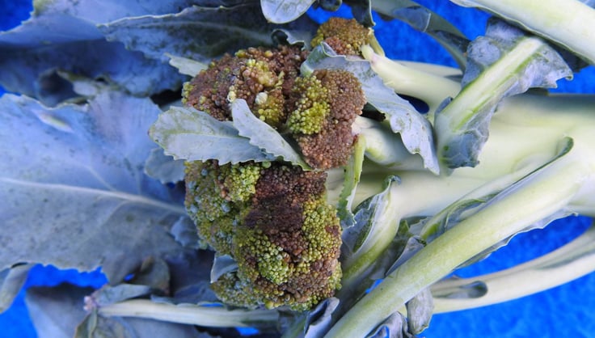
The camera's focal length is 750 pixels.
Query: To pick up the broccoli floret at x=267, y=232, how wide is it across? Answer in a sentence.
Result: I'd estimate 63 millimetres.
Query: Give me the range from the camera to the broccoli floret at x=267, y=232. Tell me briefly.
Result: Estimated at 305 millimetres.
